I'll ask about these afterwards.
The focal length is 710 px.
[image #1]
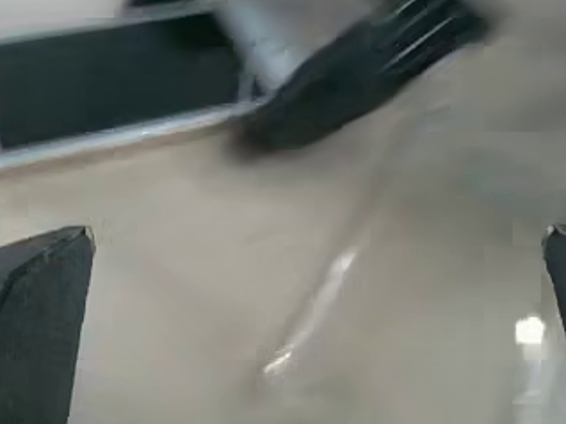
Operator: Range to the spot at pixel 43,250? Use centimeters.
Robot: It's about 8.4 cm away.
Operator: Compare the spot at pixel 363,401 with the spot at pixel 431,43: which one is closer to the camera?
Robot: The spot at pixel 363,401 sits closer.
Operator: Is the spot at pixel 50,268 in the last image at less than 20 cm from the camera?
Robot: Yes.
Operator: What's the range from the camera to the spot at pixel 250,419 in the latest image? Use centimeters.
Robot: 15.1 cm from the camera.
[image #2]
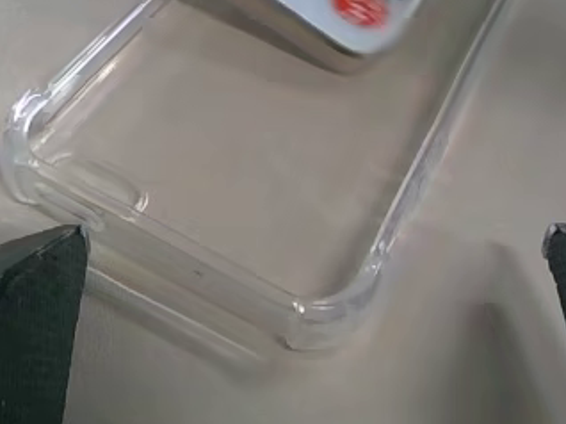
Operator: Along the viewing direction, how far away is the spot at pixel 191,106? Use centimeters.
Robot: Its depth is about 12.3 cm.
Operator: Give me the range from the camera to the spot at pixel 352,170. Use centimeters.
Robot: Depth: 12.2 cm.
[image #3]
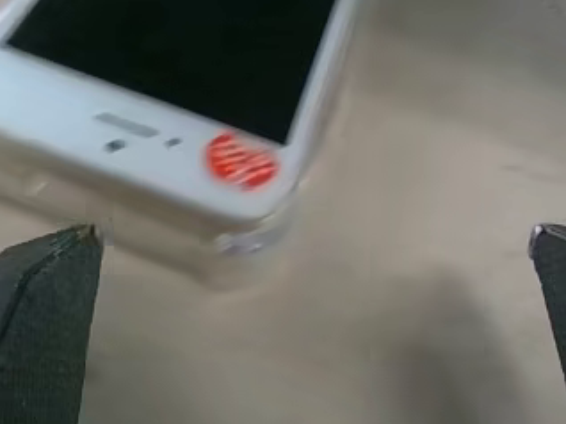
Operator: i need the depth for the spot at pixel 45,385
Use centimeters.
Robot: Estimated at 7.7 cm.
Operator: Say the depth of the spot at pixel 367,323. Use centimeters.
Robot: It's 10.9 cm away.
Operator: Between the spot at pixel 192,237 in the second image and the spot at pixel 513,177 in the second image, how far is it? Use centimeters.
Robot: That's roughly 5.8 cm.
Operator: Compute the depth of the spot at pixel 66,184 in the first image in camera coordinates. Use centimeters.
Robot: 18.7 cm from the camera.
